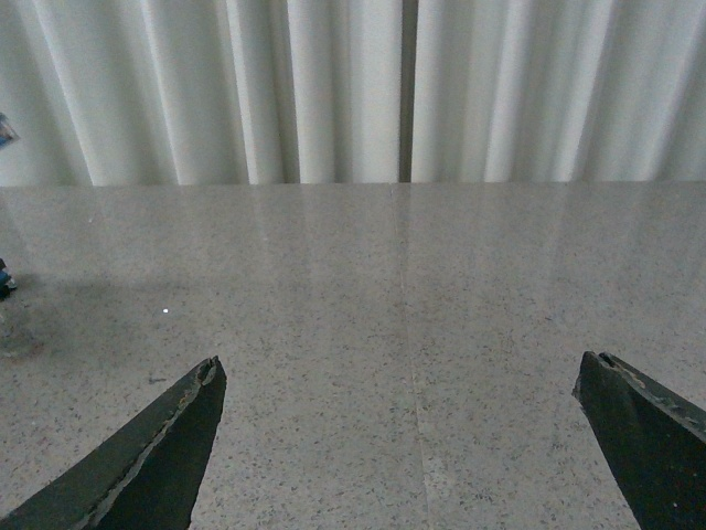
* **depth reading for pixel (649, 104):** 65.3 cm
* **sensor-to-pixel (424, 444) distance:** 27.0 cm
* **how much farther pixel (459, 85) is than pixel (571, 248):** 15.5 cm
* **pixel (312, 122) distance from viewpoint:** 66.0 cm
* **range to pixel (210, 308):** 39.9 cm
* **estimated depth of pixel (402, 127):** 67.5 cm
